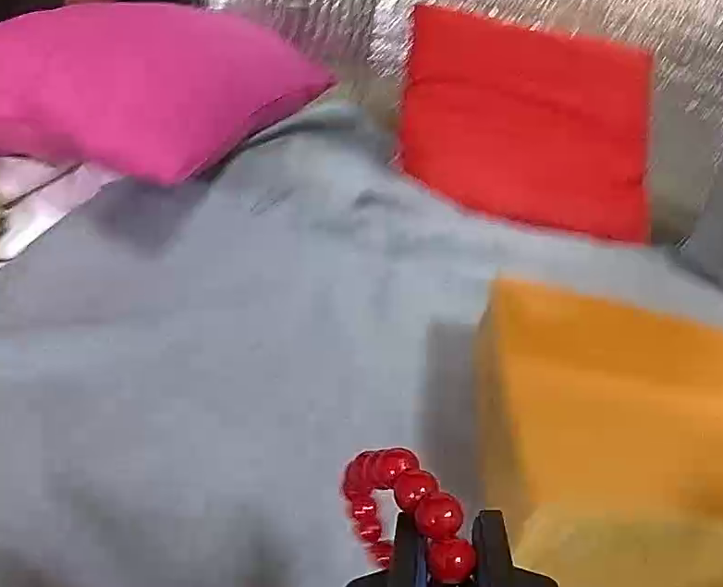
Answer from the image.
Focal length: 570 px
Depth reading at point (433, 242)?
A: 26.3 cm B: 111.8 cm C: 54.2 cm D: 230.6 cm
C

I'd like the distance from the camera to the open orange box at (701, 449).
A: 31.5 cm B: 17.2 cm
A

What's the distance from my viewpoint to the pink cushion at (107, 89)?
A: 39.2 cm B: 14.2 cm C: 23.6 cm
A

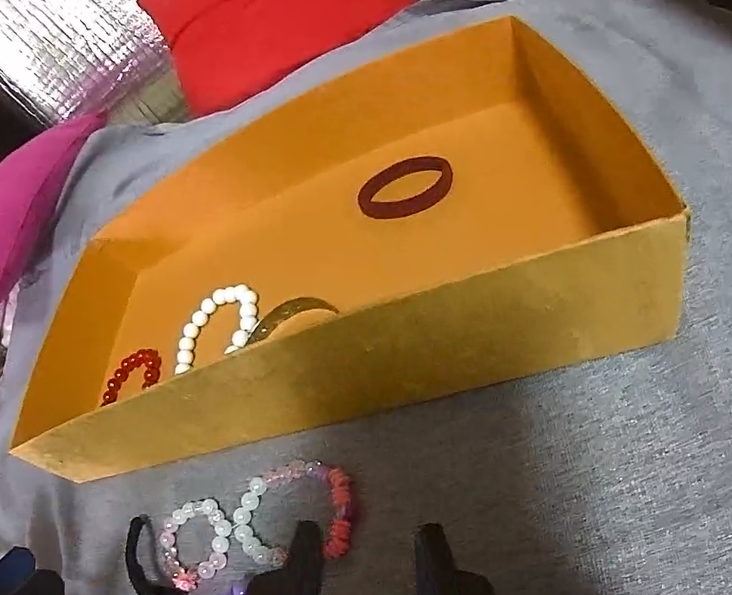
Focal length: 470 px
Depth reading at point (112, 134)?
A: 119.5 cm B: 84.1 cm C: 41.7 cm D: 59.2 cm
D

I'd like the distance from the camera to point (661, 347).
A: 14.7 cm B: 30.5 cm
A

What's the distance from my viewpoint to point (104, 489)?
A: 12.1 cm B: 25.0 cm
B

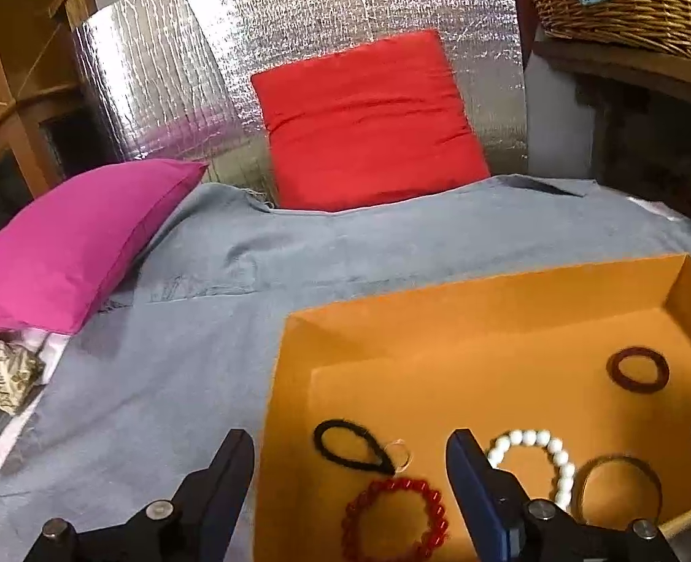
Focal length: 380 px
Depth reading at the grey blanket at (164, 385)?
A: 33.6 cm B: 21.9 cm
A

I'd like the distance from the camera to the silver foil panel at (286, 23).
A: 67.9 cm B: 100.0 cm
A

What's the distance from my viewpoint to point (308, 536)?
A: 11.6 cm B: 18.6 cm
B

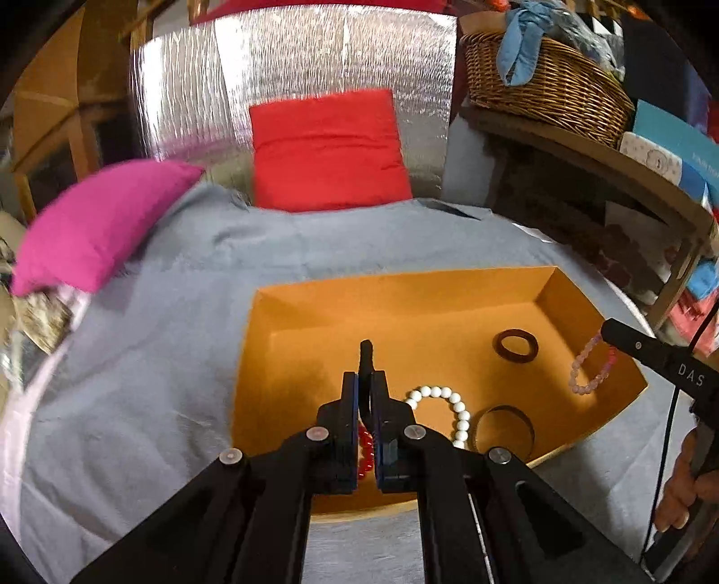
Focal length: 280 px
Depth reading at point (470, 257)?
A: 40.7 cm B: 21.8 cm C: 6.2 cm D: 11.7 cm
A

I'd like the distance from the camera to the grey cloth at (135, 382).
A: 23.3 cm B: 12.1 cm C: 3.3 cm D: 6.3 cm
A

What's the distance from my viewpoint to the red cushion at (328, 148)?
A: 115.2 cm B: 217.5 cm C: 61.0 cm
C

